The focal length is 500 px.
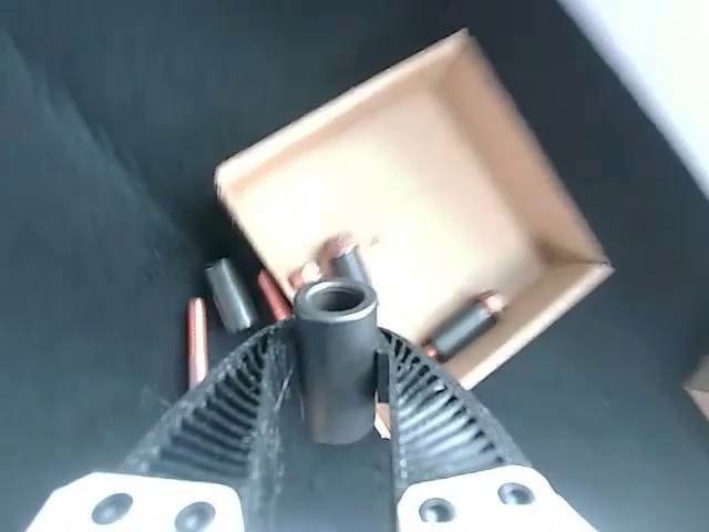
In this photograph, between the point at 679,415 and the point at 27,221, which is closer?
the point at 27,221

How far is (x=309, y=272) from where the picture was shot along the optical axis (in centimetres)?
28.3

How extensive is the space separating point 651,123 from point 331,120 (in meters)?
0.243

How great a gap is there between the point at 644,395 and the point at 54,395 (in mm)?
358

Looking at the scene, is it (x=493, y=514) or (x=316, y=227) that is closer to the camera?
(x=493, y=514)

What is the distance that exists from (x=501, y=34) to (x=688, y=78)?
0.129m

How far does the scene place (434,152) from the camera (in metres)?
0.310

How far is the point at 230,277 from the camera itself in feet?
0.866

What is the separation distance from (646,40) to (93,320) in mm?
385

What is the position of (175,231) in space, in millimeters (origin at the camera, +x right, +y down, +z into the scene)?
(-103, -19, 270)

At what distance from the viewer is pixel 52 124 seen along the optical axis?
25.7cm

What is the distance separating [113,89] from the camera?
0.265 m

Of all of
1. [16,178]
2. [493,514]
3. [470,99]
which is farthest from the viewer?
[470,99]

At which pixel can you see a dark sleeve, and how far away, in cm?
[334, 370], 11.7 cm

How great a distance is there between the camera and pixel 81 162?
260mm

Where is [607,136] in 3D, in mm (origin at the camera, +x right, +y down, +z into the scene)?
(166, -89, 347)

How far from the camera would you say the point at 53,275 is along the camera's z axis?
0.834 ft

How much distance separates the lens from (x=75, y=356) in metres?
0.255
